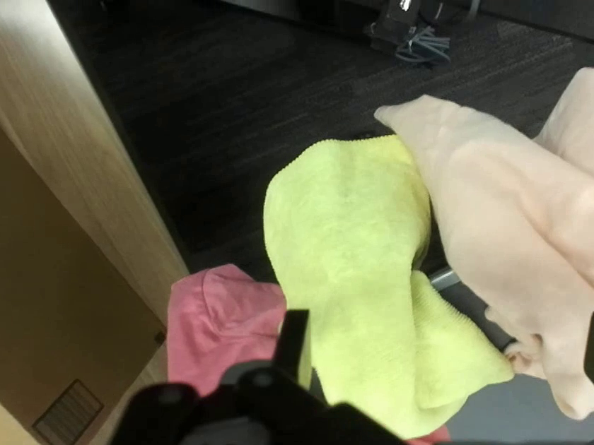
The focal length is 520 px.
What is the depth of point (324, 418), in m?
0.093
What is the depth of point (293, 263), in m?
0.326
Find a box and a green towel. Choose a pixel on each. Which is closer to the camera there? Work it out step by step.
Box: pixel (31, 330), depth ≈ 47.0 cm
Green towel: pixel (405, 357), depth ≈ 27.5 cm
Depths: 27.5 < 47.0
Answer: green towel
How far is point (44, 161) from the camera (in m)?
0.608
